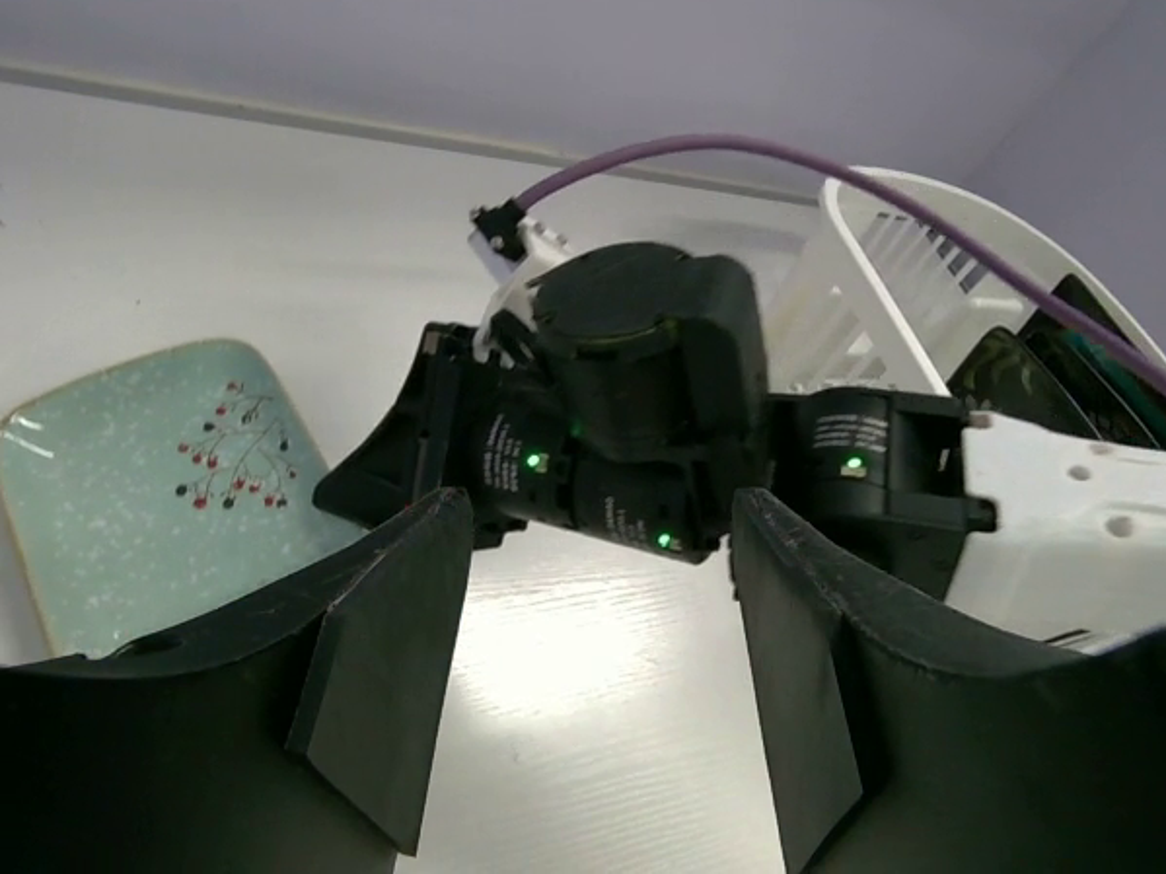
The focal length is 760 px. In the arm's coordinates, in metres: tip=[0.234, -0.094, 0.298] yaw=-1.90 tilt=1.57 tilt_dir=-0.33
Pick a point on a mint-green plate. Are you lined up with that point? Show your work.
Mint-green plate: pixel (158, 479)
Where the gripper would land if lowered straight down: (378, 805)
Gap right in the picture ≈ -0.142 m
Gap up in the picture ≈ 0.142 m
Picture right, in the arm's axes = (cos(yaw), sin(yaw)) = (cos(-1.90), sin(-1.90)) = (-0.323, -0.946)
Picture up, in the arm's axes = (-sin(yaw), cos(yaw)) = (0.946, -0.323)
Move = gap right · picture right + gap up · picture up = -0.142 · (-0.323, -0.946) + 0.142 · (0.946, -0.323) = (0.180, 0.088) m
Goal = tip + move = (0.234, -0.094) + (0.180, 0.088) = (0.414, -0.006) m
Length of the move = √(0.180² + 0.088²) = 0.200 m
Lined up (within 0.02 m)? 0.200 ≥ 0.02, so no
